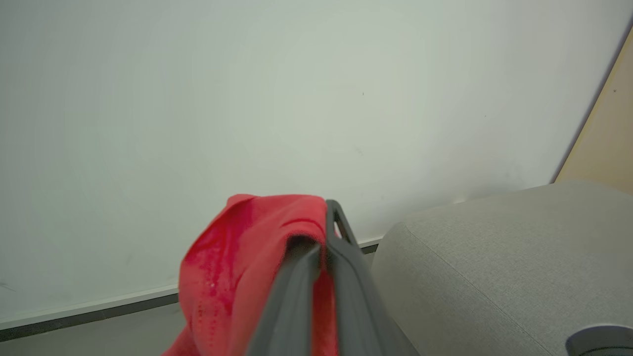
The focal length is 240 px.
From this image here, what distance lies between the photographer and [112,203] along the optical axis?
52.5cm

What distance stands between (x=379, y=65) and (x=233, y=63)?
1.244 feet

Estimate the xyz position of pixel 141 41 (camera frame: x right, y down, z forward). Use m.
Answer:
(-0.326, -0.273, 0.430)

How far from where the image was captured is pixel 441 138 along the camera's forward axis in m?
0.87

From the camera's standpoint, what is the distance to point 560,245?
0.50 metres

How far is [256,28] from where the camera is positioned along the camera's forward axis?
49.6cm

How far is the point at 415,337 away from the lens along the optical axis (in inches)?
21.57

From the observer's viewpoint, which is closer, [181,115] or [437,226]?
[181,115]

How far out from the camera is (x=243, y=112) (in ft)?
1.83

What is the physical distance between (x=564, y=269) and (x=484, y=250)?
0.466ft

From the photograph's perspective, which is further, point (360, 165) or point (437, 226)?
point (360, 165)

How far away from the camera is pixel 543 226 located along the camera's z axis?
0.56 m

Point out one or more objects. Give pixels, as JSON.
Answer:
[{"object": "clothing", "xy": [232, 262]}]

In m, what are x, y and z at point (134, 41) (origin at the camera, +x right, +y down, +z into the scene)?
(-0.336, -0.272, 0.426)

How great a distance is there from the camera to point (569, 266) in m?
0.45

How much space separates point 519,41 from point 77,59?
1.25 meters

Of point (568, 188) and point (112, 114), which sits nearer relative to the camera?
point (112, 114)

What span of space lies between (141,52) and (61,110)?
7.24 inches
